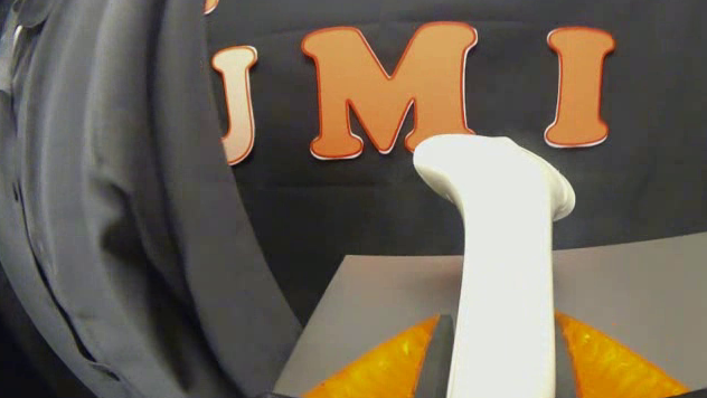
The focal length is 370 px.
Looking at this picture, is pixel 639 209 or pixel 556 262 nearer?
pixel 556 262

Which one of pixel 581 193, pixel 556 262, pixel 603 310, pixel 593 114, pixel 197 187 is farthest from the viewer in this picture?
pixel 581 193

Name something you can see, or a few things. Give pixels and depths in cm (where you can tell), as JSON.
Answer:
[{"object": "dark grey garment", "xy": [106, 178]}, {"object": "white garment steamer", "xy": [498, 290], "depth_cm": 11.5}]

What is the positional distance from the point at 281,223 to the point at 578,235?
0.764m

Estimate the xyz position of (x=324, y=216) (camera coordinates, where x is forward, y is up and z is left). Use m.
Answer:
(0.894, -0.048, 0.071)

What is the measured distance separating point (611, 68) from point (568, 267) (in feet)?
2.173

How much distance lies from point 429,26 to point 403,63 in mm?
109

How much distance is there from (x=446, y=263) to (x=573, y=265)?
13.0 cm

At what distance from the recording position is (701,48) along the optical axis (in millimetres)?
541

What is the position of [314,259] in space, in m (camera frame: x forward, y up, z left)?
(0.938, -0.176, 0.107)

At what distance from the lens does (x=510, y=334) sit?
0.102 meters

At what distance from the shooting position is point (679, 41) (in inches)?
21.93

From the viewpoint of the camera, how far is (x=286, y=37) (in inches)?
29.91

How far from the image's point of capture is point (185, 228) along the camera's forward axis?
0.198 metres

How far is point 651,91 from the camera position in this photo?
63.1cm

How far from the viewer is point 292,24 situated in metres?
0.748

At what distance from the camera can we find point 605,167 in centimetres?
73.4

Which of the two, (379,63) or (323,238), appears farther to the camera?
(323,238)
